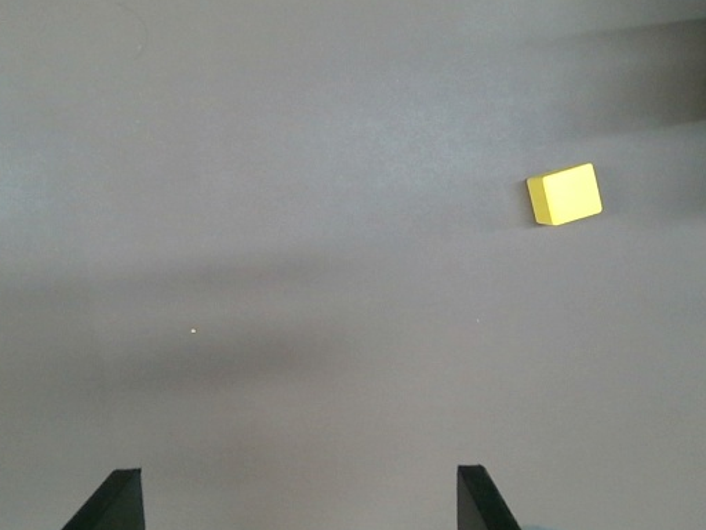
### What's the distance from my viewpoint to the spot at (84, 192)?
0.564 m, roughly.

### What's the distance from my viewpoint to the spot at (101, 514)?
0.121 m, roughly.

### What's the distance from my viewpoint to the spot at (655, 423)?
0.599 m, roughly.

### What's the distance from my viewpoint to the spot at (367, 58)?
0.552 m, roughly.

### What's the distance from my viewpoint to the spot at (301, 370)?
0.588 m, roughly.

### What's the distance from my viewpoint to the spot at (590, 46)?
0.553 m, roughly.

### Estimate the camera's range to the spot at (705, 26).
About 0.552 m from the camera.

